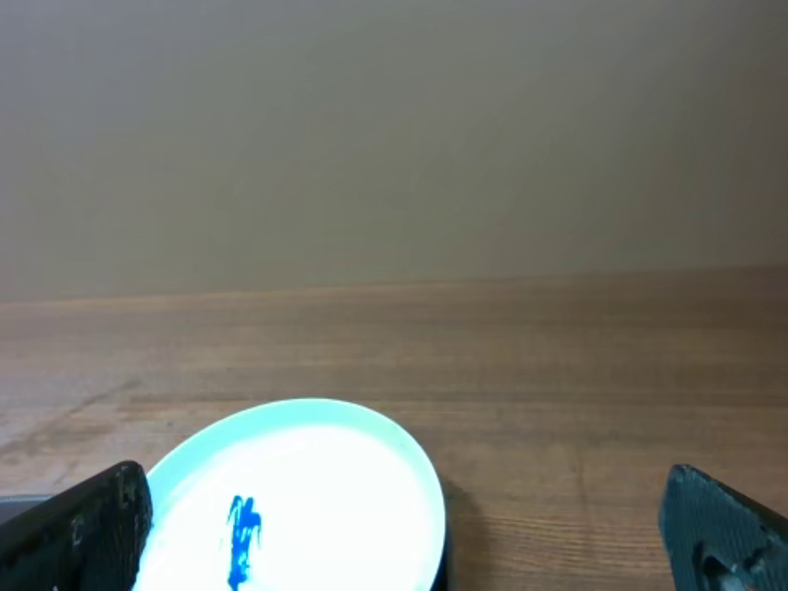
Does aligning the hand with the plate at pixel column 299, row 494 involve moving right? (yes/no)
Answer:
no
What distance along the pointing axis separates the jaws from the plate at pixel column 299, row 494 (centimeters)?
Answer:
17.1
